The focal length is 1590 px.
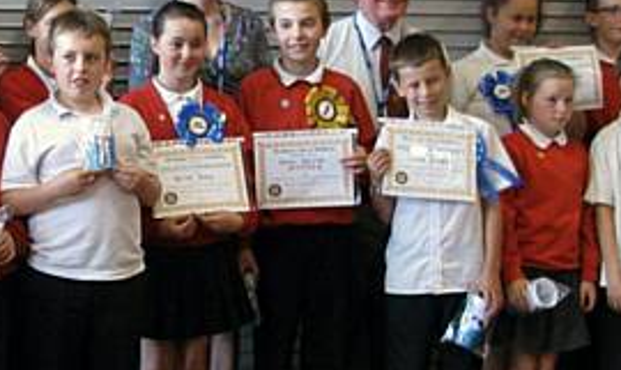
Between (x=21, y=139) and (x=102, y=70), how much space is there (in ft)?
0.98

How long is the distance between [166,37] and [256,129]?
0.45 meters

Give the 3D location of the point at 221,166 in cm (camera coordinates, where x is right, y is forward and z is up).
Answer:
(-26, 469, 5)

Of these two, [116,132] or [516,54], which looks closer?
[116,132]

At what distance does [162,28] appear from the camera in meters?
4.72

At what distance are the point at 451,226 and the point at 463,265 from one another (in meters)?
0.13

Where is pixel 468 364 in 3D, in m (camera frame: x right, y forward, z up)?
(0.49, 5.02, -0.56)

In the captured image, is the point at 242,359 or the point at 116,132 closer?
the point at 116,132

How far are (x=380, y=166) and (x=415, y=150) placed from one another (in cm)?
12

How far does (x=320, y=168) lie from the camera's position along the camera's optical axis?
487 centimetres

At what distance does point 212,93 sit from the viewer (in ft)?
15.9

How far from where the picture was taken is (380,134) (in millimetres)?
4925

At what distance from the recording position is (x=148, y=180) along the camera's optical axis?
4.49m

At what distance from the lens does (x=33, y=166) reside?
4.44 metres

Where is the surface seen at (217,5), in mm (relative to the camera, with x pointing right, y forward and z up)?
(-305, 5217, 588)

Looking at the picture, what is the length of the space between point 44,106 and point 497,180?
1.41 metres

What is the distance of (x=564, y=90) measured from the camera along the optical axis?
5095mm

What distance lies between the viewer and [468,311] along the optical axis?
488 cm

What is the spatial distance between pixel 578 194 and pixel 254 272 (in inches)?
42.5

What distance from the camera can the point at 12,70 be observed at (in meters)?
5.08
